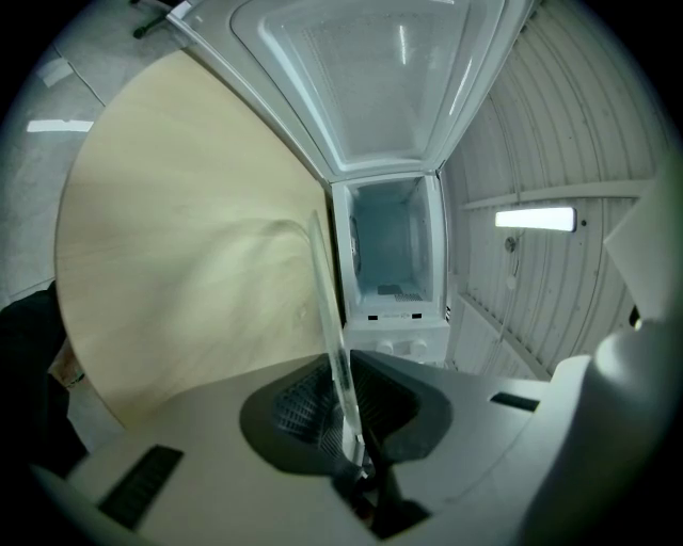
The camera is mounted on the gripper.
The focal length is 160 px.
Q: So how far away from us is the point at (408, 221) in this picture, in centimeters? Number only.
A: 53.6
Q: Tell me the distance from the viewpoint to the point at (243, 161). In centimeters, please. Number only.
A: 12.0
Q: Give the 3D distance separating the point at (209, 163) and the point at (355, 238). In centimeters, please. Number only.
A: 42.5
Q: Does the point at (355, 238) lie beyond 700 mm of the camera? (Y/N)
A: N.
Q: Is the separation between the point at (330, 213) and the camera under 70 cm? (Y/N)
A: Y.
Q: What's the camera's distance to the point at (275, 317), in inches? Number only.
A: 6.6
